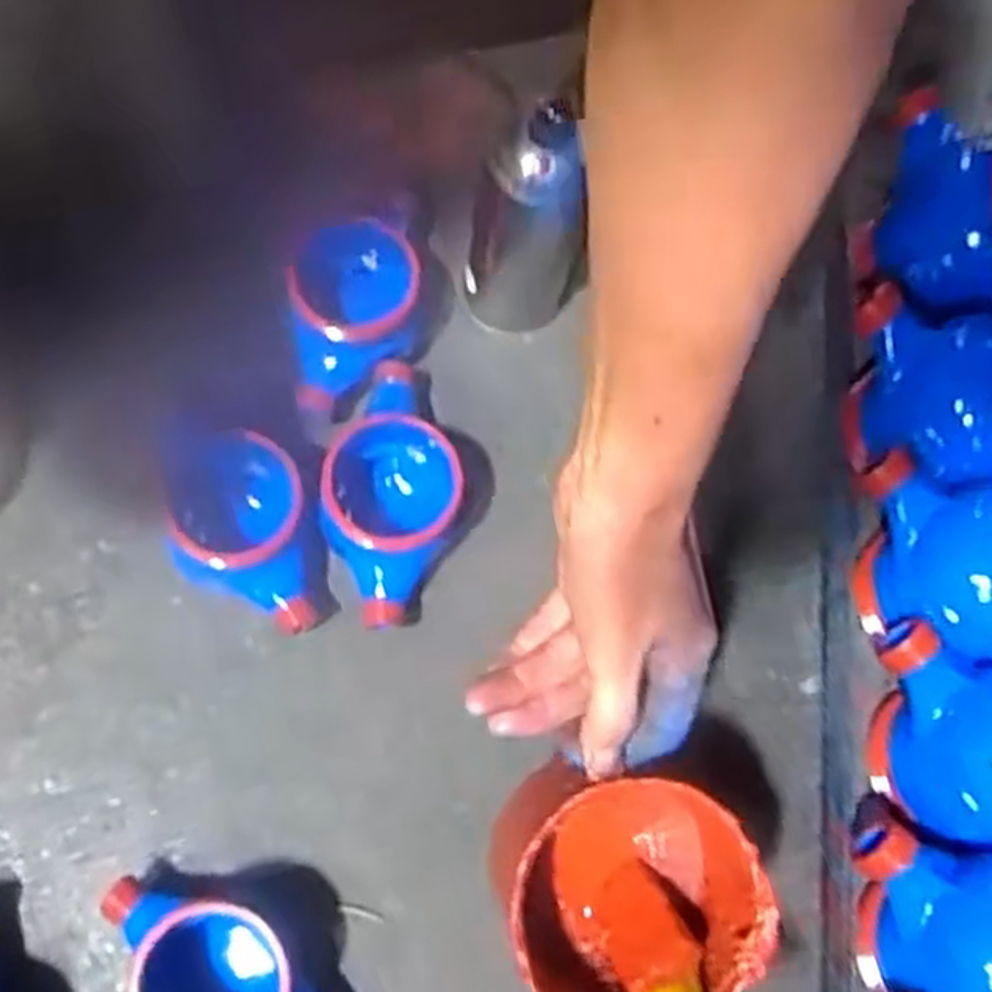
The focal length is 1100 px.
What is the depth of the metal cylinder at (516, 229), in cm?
66.4
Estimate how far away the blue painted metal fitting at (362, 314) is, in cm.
69.8
